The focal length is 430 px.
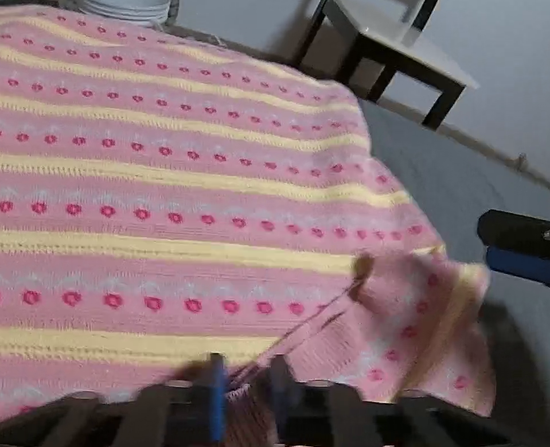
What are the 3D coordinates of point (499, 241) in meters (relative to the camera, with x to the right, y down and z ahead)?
(0.115, 0.007, 0.198)

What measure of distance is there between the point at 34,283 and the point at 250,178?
129 millimetres

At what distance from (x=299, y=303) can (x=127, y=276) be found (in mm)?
77

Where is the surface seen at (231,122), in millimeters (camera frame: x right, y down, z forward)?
(-27, -65, 268)

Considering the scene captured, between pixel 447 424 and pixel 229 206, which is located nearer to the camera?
pixel 447 424

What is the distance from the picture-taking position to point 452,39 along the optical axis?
1424mm

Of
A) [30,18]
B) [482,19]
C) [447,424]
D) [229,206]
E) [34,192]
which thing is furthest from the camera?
[482,19]

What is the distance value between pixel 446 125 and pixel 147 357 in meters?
1.821

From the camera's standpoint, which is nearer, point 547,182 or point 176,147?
point 176,147

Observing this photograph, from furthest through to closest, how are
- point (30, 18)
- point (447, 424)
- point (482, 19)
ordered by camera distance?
point (482, 19) > point (30, 18) > point (447, 424)

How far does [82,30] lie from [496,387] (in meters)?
0.361

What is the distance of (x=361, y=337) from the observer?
0.185m

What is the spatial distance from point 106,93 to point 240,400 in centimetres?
19.6

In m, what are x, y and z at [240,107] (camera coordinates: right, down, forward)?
(-0.023, -0.079, 0.283)

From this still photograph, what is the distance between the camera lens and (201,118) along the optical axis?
25.7 centimetres

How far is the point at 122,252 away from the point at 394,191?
193mm

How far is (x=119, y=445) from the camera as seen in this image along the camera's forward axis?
6.8cm

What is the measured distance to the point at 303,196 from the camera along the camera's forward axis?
24.5cm

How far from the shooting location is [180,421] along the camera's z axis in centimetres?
8.6

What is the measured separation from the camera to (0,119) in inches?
7.37

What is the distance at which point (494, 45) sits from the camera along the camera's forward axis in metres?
1.441

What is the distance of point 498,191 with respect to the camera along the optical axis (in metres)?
0.400

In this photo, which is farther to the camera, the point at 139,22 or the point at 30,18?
the point at 139,22
